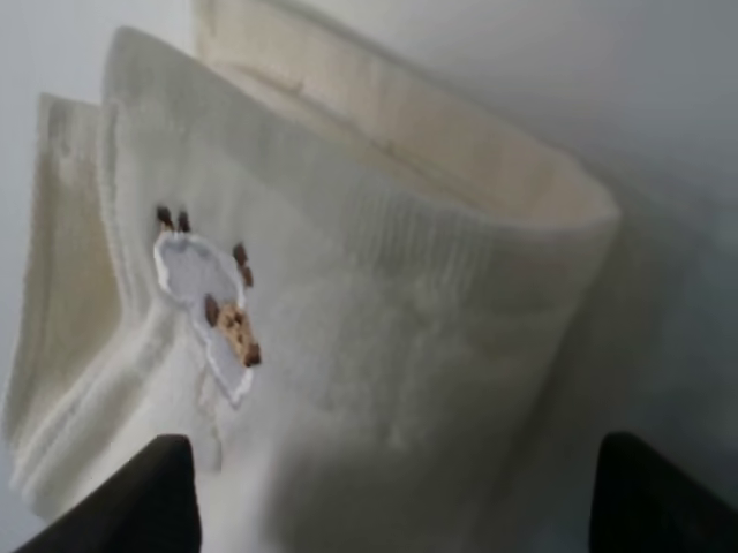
Query: What is the distance between point x=506, y=133 and point x=617, y=196, measured point to point (inches)?
Result: 1.0 inches.
Query: What's the straight distance from point x=571, y=105 over to point x=182, y=40 (inches)?
Result: 5.0 inches.
Query: Quick one: depth of point x=506, y=133 (inches)?
Result: 5.3 inches.
Query: Check: point x=672, y=59 nearer than 2 inches to camera? Write 1 for yes and 0 for no.
Result: 0
Query: What's the range from the camera to point x=617, y=196 (inches)?
Result: 4.7 inches.
Query: Which of these two is further from the camera: point x=182, y=40, point x=571, y=144?
Result: Point x=182, y=40.
Query: Checking: how far is point x=505, y=53 from point x=672, y=59 (inches)?
Result: 1.2 inches.
